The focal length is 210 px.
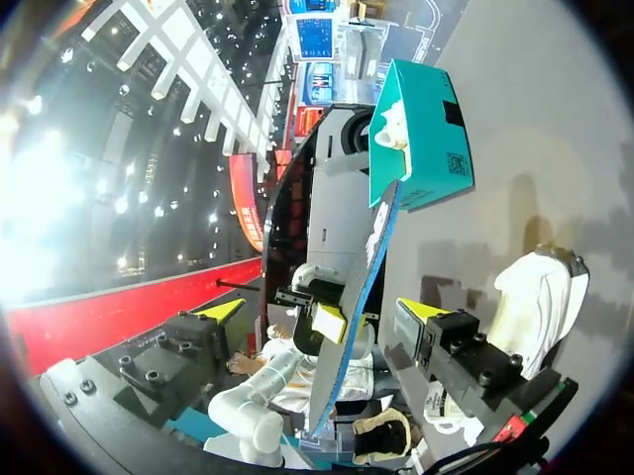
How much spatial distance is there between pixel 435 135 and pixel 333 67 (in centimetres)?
722.5

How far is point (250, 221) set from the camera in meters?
6.170

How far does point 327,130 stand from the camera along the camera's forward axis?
106.21 inches

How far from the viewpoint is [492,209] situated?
26.1 centimetres

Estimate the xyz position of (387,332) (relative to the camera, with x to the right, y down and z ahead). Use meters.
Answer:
(0.281, 0.442, 0.780)

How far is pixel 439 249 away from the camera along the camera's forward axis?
452 mm

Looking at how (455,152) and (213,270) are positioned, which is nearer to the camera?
(455,152)

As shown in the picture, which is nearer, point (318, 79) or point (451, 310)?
point (451, 310)

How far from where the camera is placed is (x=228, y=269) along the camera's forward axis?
6474 millimetres

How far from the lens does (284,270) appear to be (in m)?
2.690

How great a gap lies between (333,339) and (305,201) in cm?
258.0

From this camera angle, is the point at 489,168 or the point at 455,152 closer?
the point at 489,168

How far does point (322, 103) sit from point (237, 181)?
3.755 m

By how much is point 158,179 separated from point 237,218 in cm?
301.0

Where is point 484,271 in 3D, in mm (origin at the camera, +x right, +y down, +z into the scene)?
(280, 75, 274)

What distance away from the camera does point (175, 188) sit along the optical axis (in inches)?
186.73

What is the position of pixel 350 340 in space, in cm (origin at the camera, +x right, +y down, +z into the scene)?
(2.1, 8.1, 13.4)

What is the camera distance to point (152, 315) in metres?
3.563

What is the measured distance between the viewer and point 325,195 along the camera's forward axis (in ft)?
8.658

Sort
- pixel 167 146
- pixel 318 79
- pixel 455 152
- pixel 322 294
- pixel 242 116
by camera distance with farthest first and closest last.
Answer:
pixel 242 116 > pixel 318 79 > pixel 167 146 > pixel 455 152 > pixel 322 294

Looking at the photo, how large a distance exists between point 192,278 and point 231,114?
5504 mm

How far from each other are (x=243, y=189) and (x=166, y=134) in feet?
9.800

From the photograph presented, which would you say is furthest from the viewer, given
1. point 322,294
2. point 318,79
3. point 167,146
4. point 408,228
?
point 318,79
